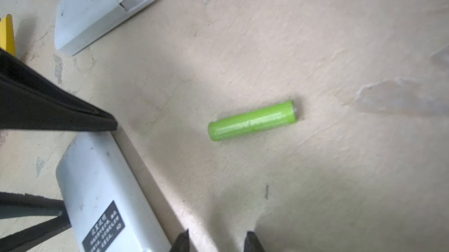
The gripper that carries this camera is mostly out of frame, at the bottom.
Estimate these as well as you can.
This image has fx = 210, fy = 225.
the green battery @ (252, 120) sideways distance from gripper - Right: 1.8 centimeters
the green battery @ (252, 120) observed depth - 9.8 centimeters
